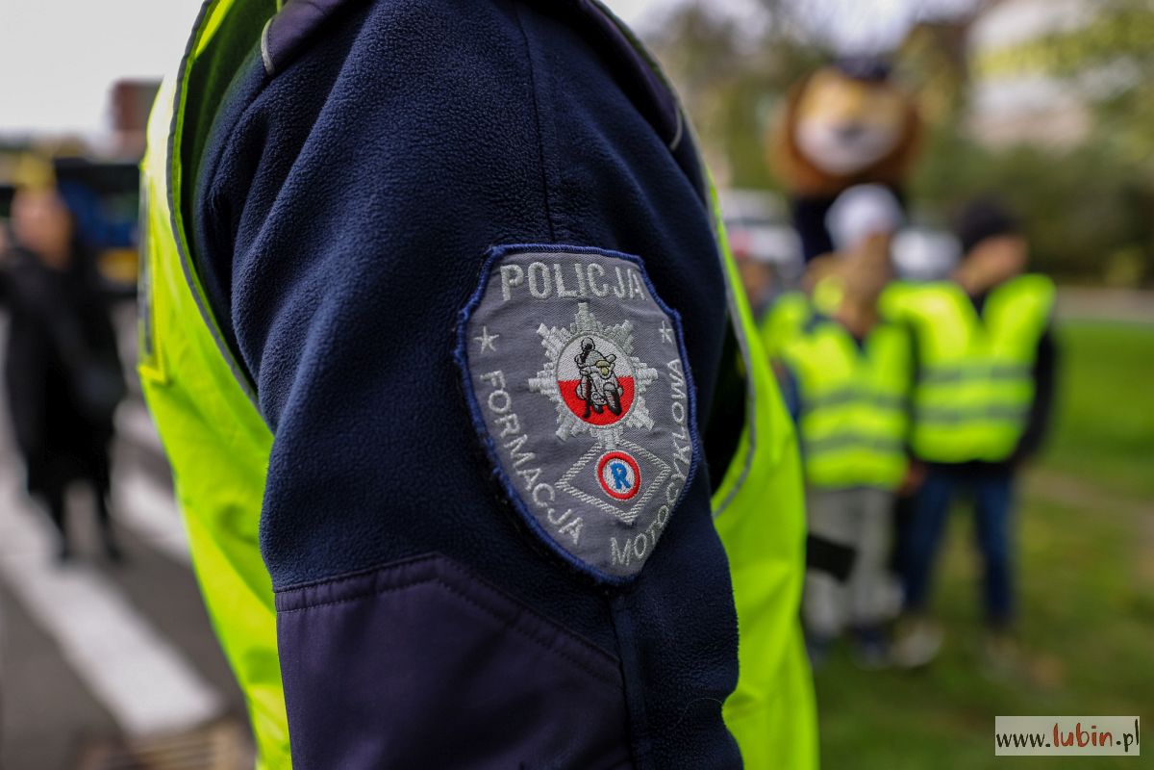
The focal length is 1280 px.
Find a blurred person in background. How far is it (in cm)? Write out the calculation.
Pixel: (850, 424)
Endpoints: (858, 190), (861, 664)
Span in the image = √((861 - 858)² + (664 - 190)²) = 474 px
Actual span ≈ 120.1 cm
Distance from the camera = focal length · actual span / span in the image = 1280 · 120.1 / 474 = 324.3 cm
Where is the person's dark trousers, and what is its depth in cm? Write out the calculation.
Pixel: (985, 530)
Endpoints: (967, 464), (989, 623)
Span in the image = √((989 - 967)² + (623 - 464)²) = 161 px
Actual span ≈ 42.4 cm
Distance from the camera = focal length · actual span / span in the image = 1280 · 42.4 / 161 = 337.1 cm
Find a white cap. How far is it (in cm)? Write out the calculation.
Pixel: (862, 215)
Endpoints: (830, 230), (896, 200)
Span in the image = √((896 - 830)² + (230 - 200)²) = 72 px
Actual span ≈ 19.2 cm
Distance from the camera = focal length · actual span / span in the image = 1280 · 19.2 / 72 = 341.3 cm
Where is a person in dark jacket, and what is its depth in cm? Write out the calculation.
Pixel: (975, 413)
Endpoints: (923, 663), (996, 202)
Span in the image = √((996 - 923)² + (663 - 202)²) = 467 px
Actual span ≈ 121.1 cm
Distance from the camera = focal length · actual span / span in the image = 1280 · 121.1 / 467 = 331.9 cm
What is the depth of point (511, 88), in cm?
140.4
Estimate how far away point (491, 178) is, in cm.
138.9
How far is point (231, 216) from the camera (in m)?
1.44
